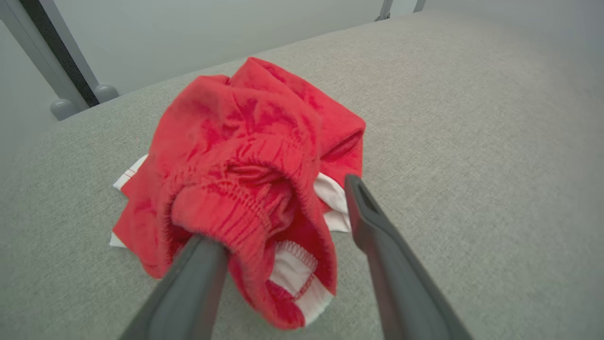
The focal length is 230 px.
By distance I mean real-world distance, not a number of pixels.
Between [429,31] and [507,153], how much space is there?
34.8 centimetres

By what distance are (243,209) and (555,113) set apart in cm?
44.0

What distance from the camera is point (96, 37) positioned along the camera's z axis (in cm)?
39.4

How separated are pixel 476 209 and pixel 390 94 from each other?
0.167m

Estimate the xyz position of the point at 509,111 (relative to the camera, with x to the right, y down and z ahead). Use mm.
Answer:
(271, -74, 287)

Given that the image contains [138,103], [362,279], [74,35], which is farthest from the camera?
[74,35]

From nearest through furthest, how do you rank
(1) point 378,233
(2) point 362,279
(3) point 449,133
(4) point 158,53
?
(1) point 378,233 < (2) point 362,279 < (3) point 449,133 < (4) point 158,53

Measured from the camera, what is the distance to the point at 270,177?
9.3 cm

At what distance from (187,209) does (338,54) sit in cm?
36.4

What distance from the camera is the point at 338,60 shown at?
1.147 feet

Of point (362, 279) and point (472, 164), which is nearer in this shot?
point (362, 279)

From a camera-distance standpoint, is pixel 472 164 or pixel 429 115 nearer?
pixel 472 164

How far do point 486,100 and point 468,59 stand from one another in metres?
0.126

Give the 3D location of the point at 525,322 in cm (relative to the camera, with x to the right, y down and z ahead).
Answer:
(15.2, 10.3, 14.3)

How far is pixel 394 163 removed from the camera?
21.6 cm

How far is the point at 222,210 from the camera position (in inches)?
3.06

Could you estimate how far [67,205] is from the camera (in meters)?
0.187

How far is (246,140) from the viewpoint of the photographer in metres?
0.097

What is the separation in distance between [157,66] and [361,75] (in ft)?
1.471

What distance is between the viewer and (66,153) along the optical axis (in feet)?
0.746

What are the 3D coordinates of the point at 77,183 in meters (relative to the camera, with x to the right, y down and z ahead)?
(-0.201, 0.013, 0.200)

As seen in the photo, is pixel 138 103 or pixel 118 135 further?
pixel 138 103

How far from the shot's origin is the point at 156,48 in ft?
1.559
